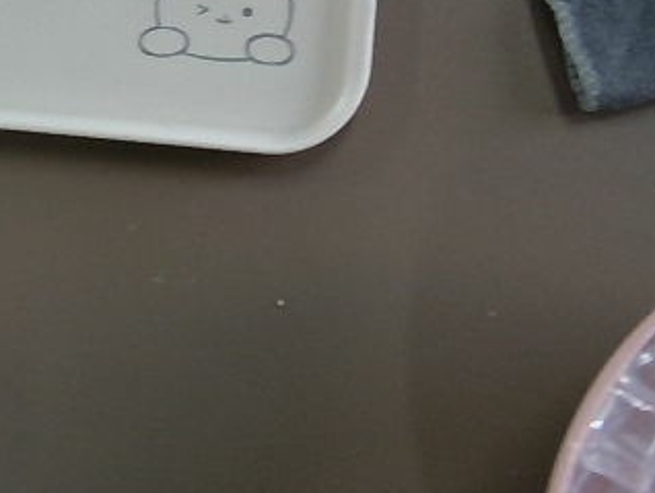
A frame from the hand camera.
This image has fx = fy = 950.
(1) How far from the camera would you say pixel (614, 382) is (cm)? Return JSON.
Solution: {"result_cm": 27.5}
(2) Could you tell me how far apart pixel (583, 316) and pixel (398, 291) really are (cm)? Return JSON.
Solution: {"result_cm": 6.5}
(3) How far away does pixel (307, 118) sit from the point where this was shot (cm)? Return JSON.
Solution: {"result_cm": 35.2}
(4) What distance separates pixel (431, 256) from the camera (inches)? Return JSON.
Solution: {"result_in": 13.7}
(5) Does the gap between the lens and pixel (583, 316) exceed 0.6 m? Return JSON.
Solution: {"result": false}
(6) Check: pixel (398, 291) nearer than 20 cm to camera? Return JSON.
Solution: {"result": false}
